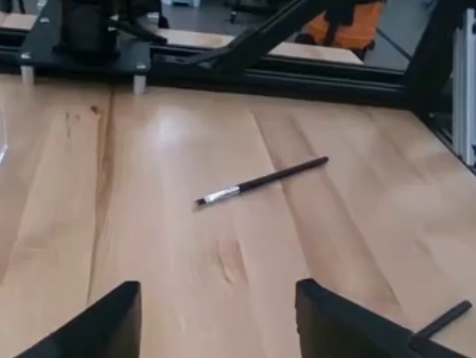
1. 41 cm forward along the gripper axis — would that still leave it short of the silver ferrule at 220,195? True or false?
false
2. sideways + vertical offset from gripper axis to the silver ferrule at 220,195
right by 1.8 cm, then down by 3.0 cm
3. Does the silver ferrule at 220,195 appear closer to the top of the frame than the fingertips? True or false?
true
